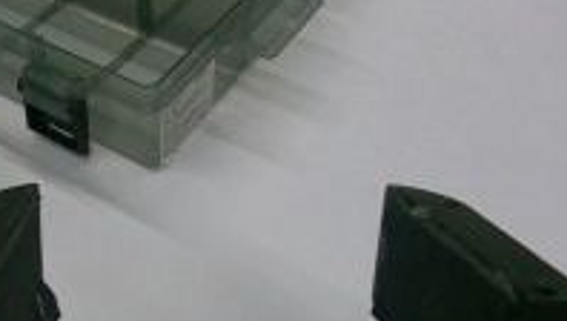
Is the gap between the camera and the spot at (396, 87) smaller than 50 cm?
Yes.
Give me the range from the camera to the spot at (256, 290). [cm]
Depth: 20 cm.
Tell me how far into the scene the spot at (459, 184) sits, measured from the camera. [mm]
Roughly 235 mm from the viewpoint.
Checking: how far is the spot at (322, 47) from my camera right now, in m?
About 0.28 m from the camera.
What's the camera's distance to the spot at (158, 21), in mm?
Its depth is about 259 mm.
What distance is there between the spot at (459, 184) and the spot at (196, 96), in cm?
My estimate is 10 cm.
